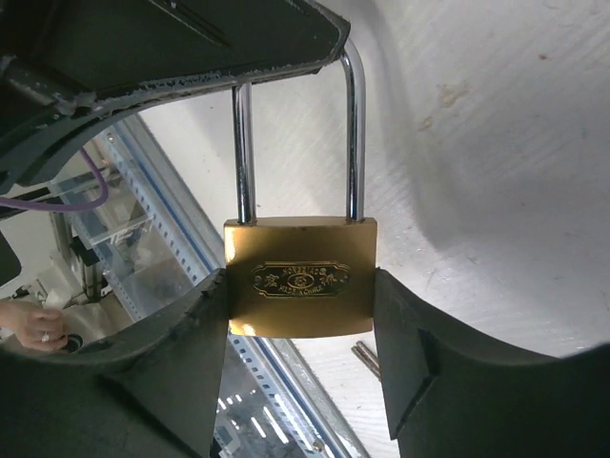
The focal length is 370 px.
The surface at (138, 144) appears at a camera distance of 0.328 m.
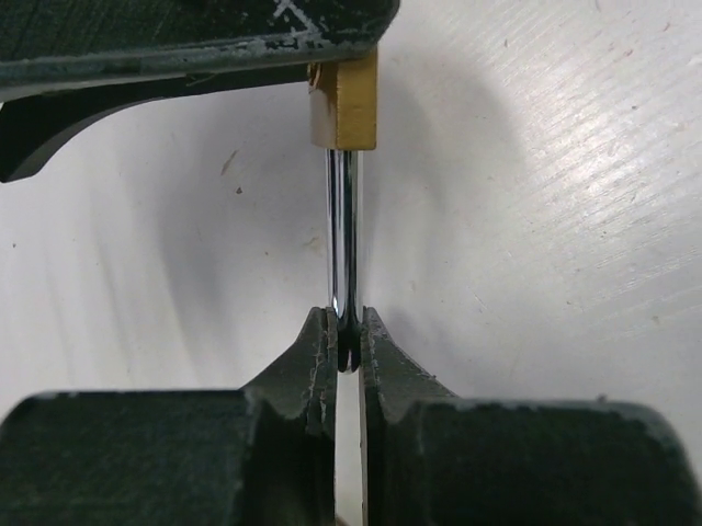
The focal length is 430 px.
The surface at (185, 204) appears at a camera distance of 0.230 m.
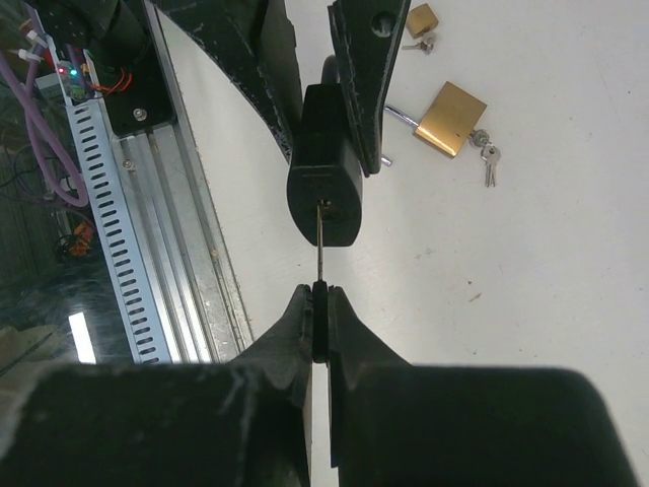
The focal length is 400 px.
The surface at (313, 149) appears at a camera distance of 0.144 m.
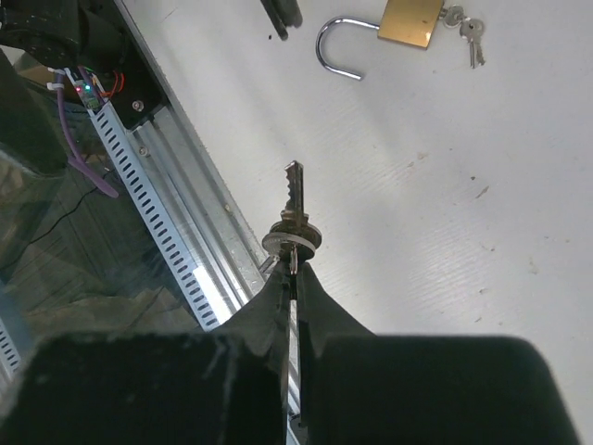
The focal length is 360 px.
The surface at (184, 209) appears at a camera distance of 0.452 m.
